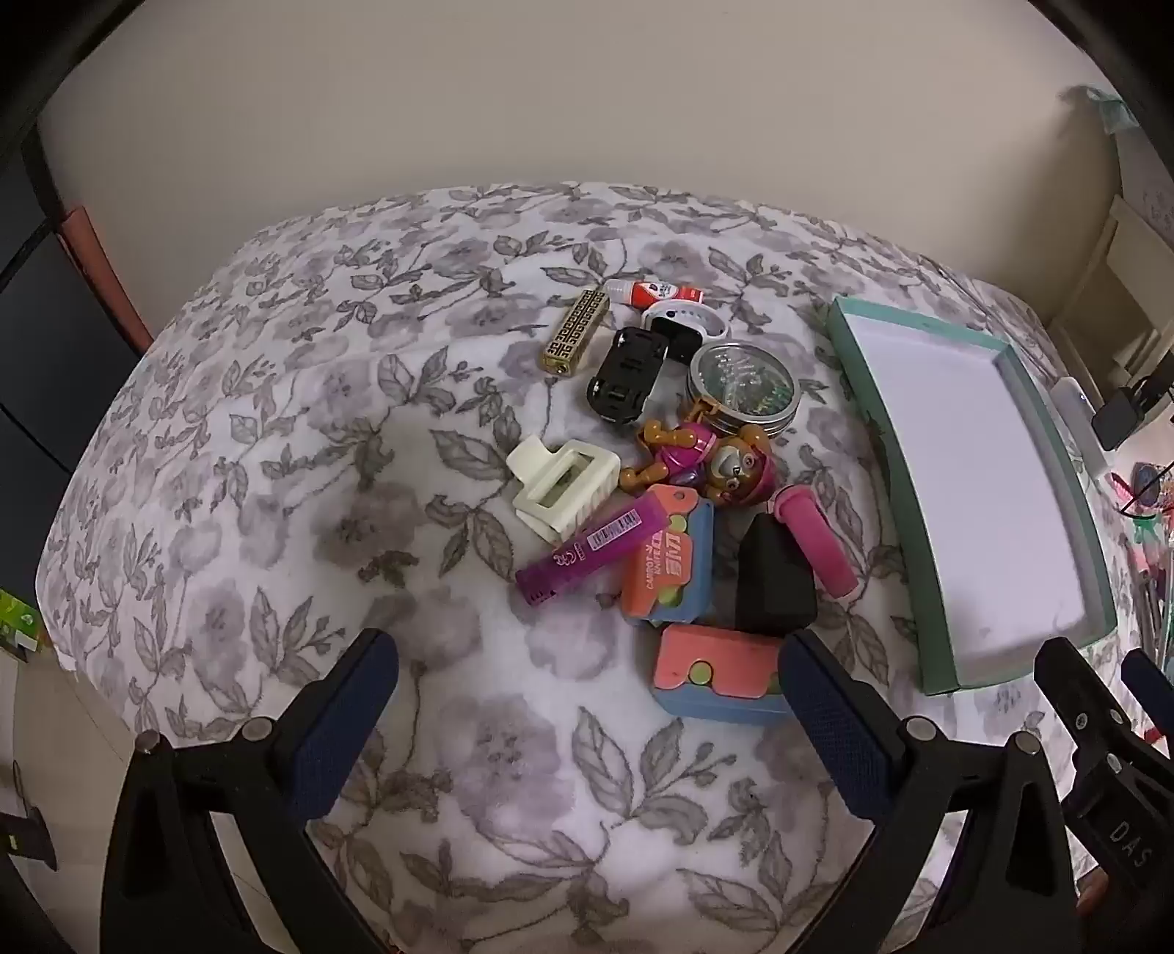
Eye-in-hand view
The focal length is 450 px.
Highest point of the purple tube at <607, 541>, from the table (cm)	3
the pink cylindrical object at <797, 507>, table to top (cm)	5
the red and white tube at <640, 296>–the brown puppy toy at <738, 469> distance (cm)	17
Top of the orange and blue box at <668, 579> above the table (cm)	2
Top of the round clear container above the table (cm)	3
